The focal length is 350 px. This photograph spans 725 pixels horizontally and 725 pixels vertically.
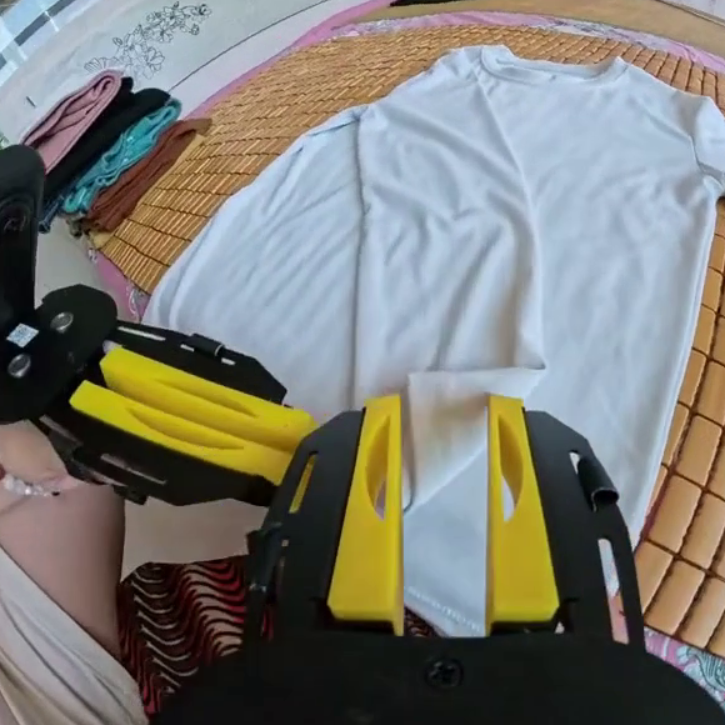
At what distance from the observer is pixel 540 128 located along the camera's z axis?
272 mm

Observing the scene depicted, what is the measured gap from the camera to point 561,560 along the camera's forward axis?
0.055 meters

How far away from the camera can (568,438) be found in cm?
8.4

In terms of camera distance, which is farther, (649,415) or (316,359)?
(316,359)

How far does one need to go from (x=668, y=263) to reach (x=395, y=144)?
268mm

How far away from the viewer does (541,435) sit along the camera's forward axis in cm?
8.6

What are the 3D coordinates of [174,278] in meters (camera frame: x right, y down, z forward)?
(-0.198, -0.089, 0.344)

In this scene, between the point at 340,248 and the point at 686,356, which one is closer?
the point at 686,356

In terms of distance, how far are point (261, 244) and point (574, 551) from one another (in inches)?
12.79

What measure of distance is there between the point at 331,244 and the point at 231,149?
1.208 feet

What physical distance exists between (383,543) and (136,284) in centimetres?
45.0

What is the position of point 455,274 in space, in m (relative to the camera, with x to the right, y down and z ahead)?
(0.058, -0.058, 0.218)

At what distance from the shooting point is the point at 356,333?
0.221 m

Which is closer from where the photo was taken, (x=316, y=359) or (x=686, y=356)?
(x=686, y=356)

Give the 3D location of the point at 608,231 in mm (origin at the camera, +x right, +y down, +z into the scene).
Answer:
(162, -95, 193)

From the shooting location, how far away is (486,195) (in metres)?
0.242

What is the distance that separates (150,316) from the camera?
0.338 meters

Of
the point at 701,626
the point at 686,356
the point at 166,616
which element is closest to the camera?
the point at 701,626

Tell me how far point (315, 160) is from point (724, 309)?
0.392 m

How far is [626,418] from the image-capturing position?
0.141 metres

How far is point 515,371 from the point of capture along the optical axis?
16.8 cm

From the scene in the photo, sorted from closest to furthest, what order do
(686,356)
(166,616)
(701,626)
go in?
(701,626) → (686,356) → (166,616)

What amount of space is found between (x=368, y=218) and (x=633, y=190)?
212 millimetres
